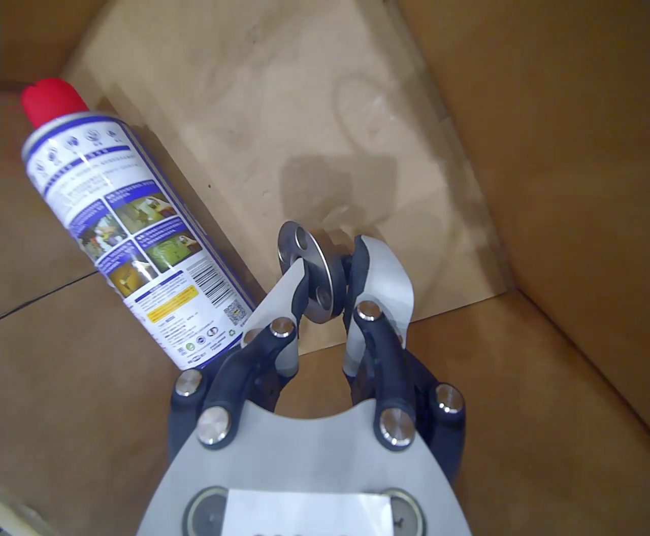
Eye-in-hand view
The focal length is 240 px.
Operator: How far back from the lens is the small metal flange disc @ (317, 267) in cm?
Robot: 12.0 cm
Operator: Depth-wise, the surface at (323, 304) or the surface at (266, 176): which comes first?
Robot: the surface at (323, 304)
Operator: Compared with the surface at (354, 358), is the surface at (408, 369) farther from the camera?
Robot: no
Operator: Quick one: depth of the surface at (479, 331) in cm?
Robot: 13.9 cm
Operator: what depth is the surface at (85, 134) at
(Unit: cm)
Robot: 11.7 cm
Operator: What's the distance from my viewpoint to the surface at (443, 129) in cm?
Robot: 12.8 cm
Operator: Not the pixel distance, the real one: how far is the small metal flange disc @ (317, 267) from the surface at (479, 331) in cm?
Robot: 10.4 cm
